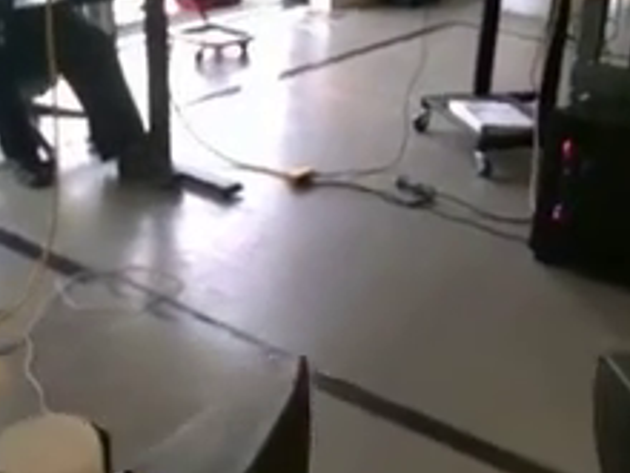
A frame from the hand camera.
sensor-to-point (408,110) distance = 4.2 m
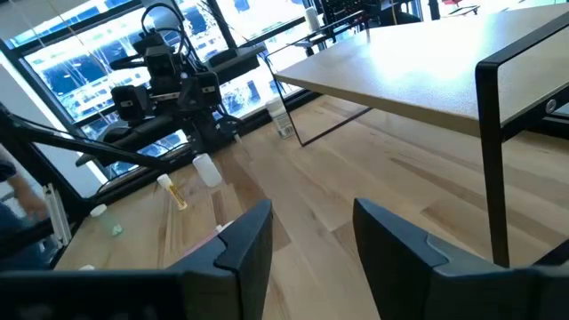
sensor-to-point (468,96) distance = 0.2 m
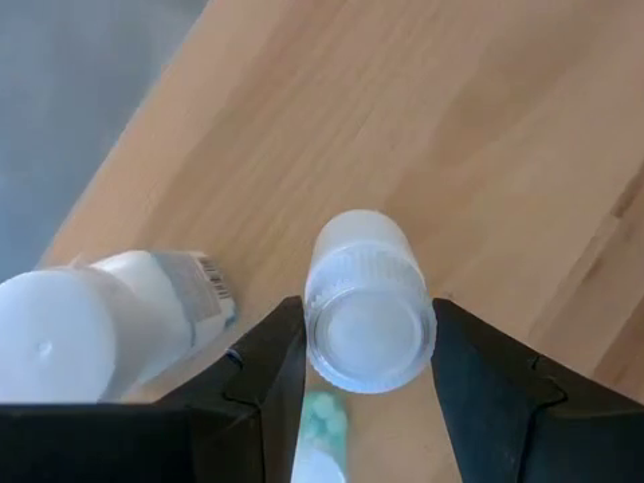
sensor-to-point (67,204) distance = 1.2 m
